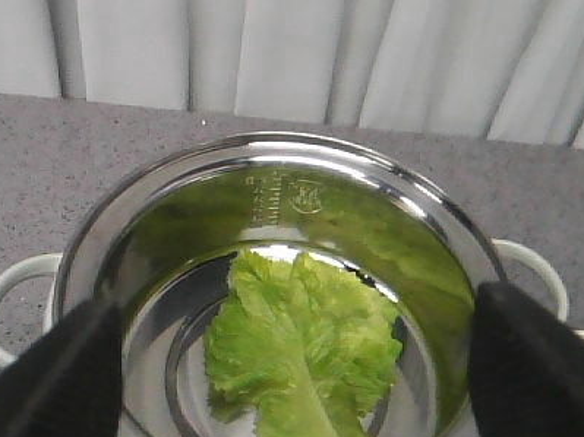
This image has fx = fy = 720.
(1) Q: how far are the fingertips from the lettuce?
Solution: approximately 11.9in
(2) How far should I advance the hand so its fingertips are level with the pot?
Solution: approximately 11.0in
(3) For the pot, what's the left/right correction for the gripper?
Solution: left: 3.1in
